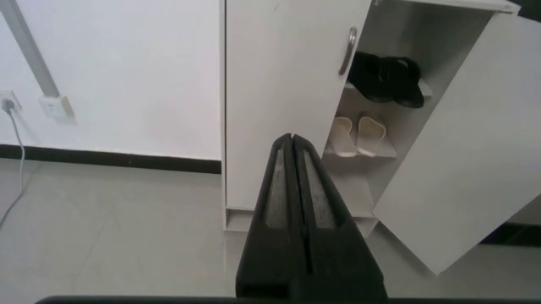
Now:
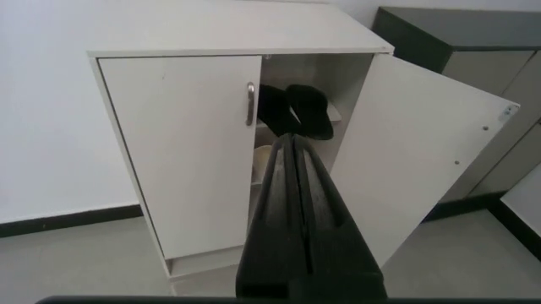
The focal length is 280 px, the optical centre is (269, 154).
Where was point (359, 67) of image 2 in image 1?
[468, 34]
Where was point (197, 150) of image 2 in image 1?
[287, 95]
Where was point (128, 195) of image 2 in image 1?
[202, 153]
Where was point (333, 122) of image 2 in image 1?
[424, 96]
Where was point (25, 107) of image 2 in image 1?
[141, 52]
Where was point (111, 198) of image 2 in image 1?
[187, 154]
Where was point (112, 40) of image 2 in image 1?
out of view
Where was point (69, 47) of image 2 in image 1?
out of view
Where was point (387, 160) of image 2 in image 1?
[484, 138]
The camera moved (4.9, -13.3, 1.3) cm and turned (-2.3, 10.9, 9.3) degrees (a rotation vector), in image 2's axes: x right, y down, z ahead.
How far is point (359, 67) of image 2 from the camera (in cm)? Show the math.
In image 1: (468, 34)
Lens distortion: small
Corrected for the turn = (468, 34) rotated by (2.3, -10.9, -9.3) degrees = (380, 9)
Parallax in y = 9 − 67 = -58 px
Pixels from centre = 9 − 154 = -145 px
Depth = (focal length × move down − pixels from centre × move ahead) / parallax = (280 × (-13.3) − (-145) × 1.3) / (-58) = (-3724 − (-188.5)) / (-58) = -3535.5 / (-58) = 61.0 cm
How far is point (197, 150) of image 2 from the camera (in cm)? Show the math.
In image 1: (287, 95)
Lens distortion: small
Corrected for the turn = (287, 95) rotated by (2.3, -10.9, -9.3) degrees = (223, 85)
Parallax in y = 85 − 150 = -65 px
Pixels from centre = 85 − 154 = -69 px
Depth = (focal length × move down − pixels from centre × move ahead) / parallax = (280 × (-13.3) − (-69) × 1.3) / (-65) = (-3724 − (-89.7)) / (-65) = -3634.3 / (-65) = 55.9 cm
